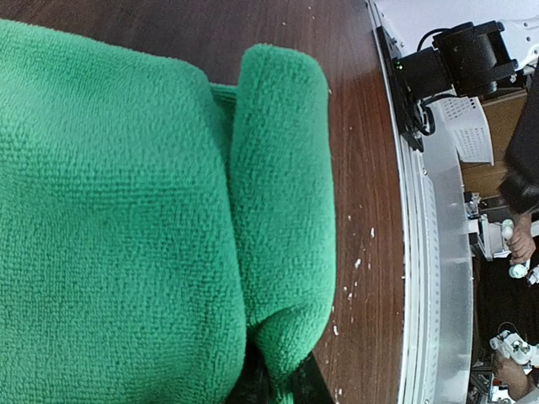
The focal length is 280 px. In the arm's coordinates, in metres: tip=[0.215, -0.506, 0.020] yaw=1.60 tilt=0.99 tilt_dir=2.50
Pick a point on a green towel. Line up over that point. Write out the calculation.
Green towel: pixel (167, 219)
Where the gripper would land: (252, 350)
Gap right in the picture: about -0.048 m
Gap up in the picture: about 0.040 m
Picture right, in the arm's axes = (cos(yaw), sin(yaw)) = (cos(1.60), sin(1.60)) = (-0.029, 1.000)
Picture up, in the arm's axes = (-sin(yaw), cos(yaw)) = (-1.000, -0.029)
Move = gap right * picture right + gap up * picture up = -0.048 * (-0.029, 1.000) + 0.040 * (-1.000, -0.029) = (-0.039, -0.049) m
Target = tip + move = (0.215, -0.506) + (-0.039, -0.049) = (0.176, -0.555) m
Length of the move = sqrt((-0.039)^2 + (-0.049)^2) = 0.063 m
Lined up before moving (within 0.02 m)? 0.063 >= 0.02, so no
